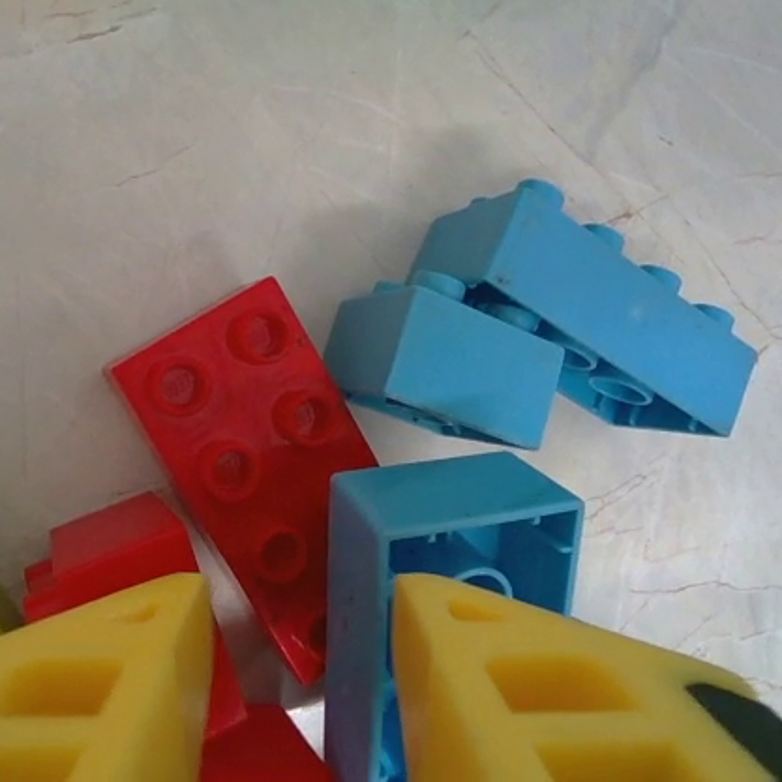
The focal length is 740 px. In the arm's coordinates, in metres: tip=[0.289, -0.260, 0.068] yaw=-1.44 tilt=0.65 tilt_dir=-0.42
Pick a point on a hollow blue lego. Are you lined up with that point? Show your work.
Hollow blue lego: at (458, 501)
Going straight down, the gripper lands at: (235, 565)
Offset right in the picture ≈ 0.022 m
Offset up in the picture ≈ 0.013 m
Picture right, in the arm's axes = (cos(yaw), sin(yaw)) = (cos(-1.44), sin(-1.44)) = (0.130, -0.991)
Picture up, in the arm's axes = (-sin(yaw), cos(yaw)) = (0.991, 0.130)
Move = offset right · picture right + offset up · picture up = 0.022 · (0.130, -0.991) + 0.013 · (0.991, 0.130) = (0.016, -0.020) m
Target = tip + move = (0.289, -0.260) + (0.016, -0.020) = (0.305, -0.280) m
Length of the move = √(0.016² + (-0.020)²) = 0.026 m
Lined up (within 0.02 m)? 0.026 ≥ 0.02, so no
